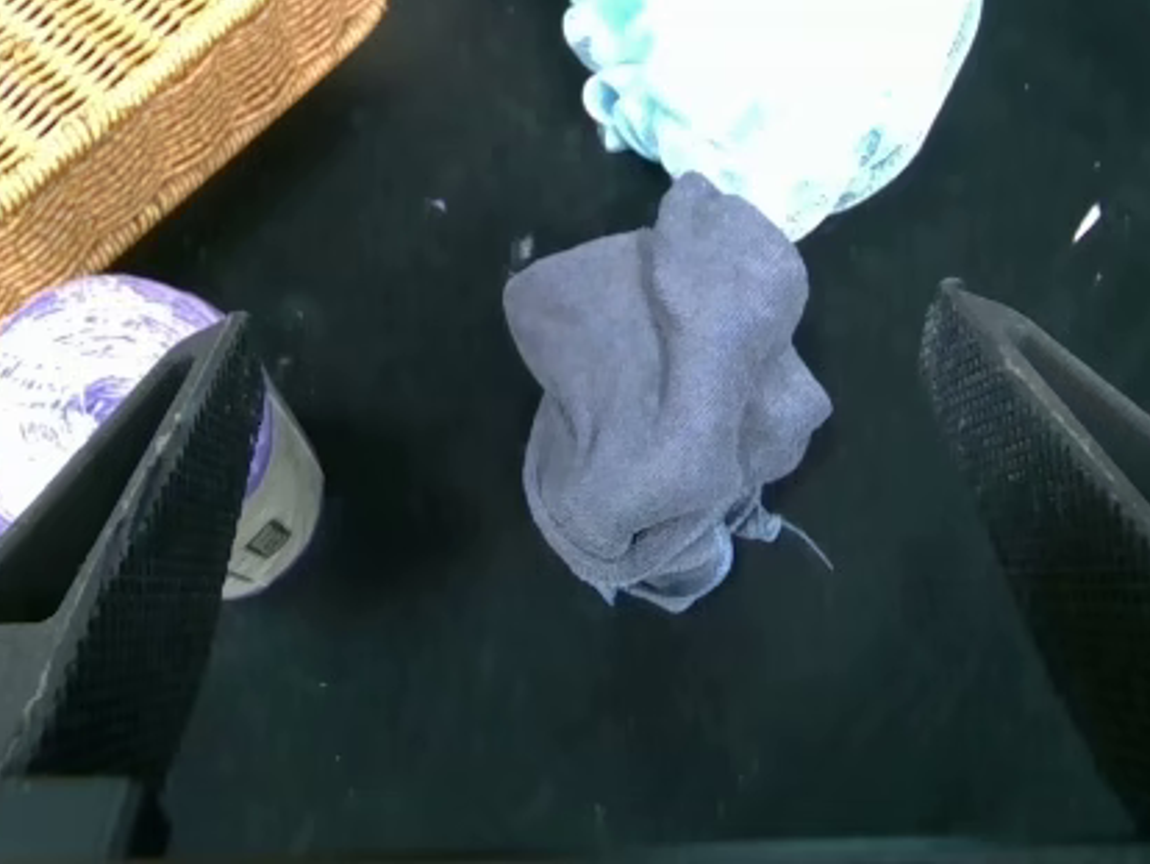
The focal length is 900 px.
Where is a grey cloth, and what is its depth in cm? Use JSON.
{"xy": [656, 312], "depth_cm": 26.9}
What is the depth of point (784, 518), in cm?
30.4
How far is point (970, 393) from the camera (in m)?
0.11
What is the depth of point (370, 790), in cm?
26.5
